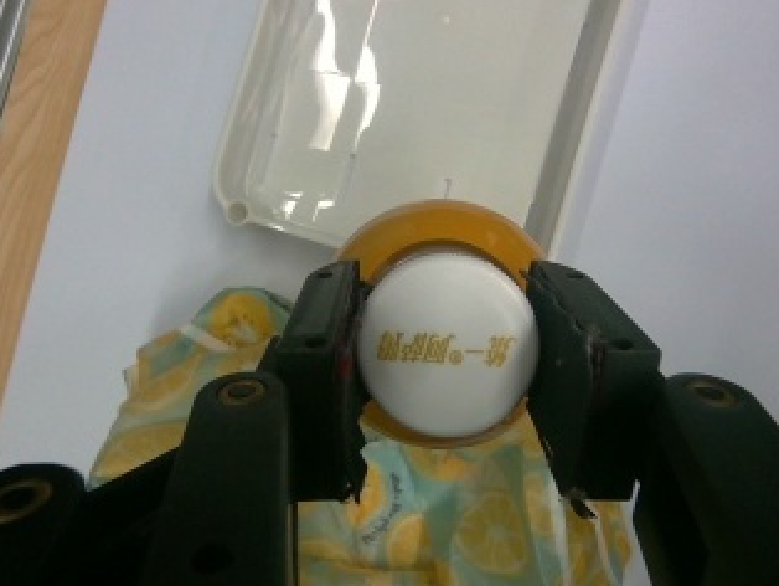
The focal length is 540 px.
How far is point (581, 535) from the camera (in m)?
0.302
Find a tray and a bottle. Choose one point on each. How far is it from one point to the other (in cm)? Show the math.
Tray: pixel (244, 177), depth ≈ 34.8 cm
Bottle: pixel (445, 346), depth ≈ 9.3 cm
Gap across the image ≈ 13.4 cm
Depth gap = 34.8 - 9.3 = 25.5 cm
Total distance = √(gap across the image² + depth gap²) = √(13.4² + 25.5²) = 28.8 cm
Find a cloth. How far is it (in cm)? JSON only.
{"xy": [489, 522], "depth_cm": 30.9}
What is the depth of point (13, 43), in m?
1.094
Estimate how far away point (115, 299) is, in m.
0.372
